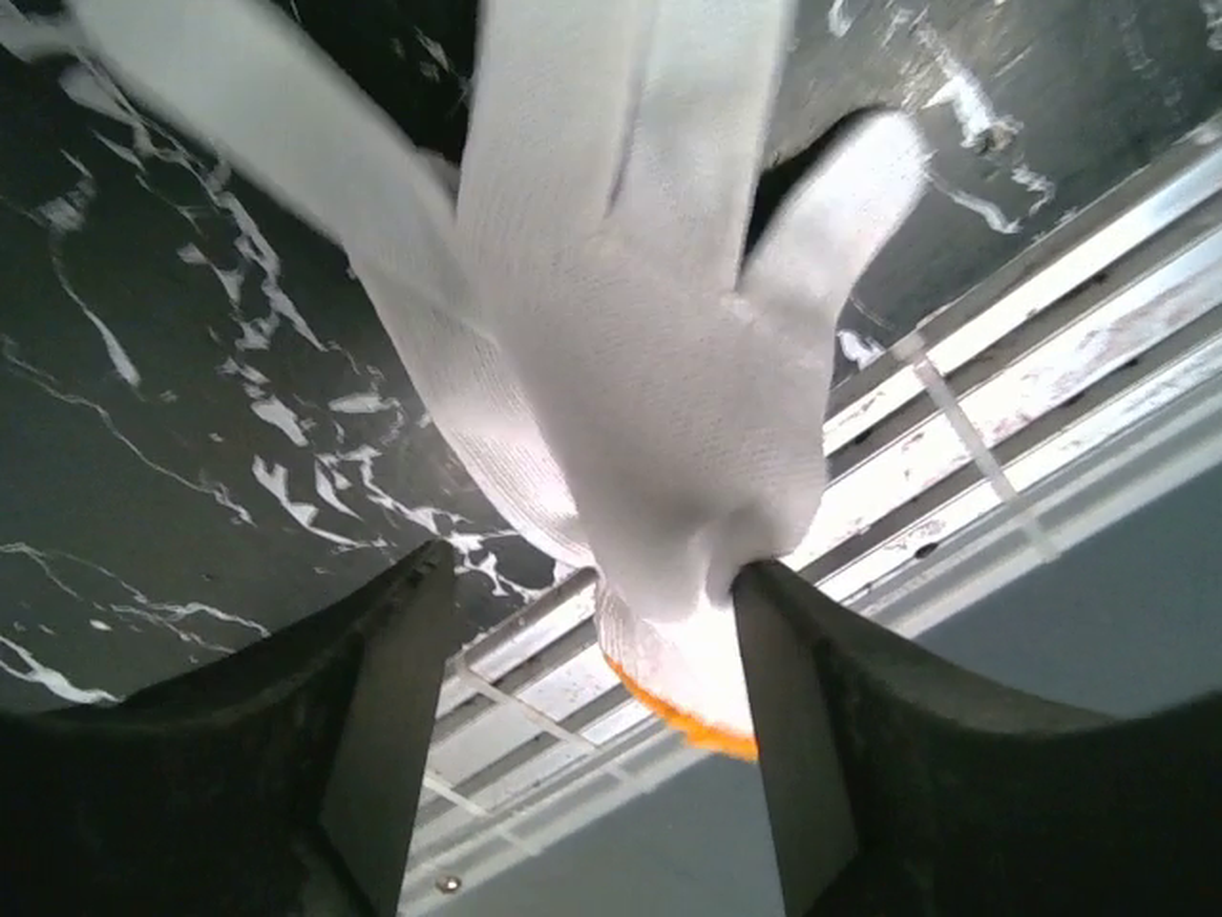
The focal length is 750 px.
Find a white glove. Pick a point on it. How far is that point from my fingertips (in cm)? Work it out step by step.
Where the fingertips would meet: pixel (592, 559), depth ~ 14.9 cm
White glove: pixel (625, 381), depth ~ 14.1 cm
Ahead = object depth - fingertip depth = 14.1 - 14.9 = -0.8 cm
Right of the fingertips ~ 0.6 cm
Down from the fingertips ~ -3.4 cm
Total distance = sqrt(ahead**2 + right**2 + down**2) = sqrt((-0.8)**2 + 0.6**2 + (-3.4)**2) = 3.5 cm
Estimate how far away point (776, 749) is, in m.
0.111
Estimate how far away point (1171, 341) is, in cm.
19.2
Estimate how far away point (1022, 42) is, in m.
0.151
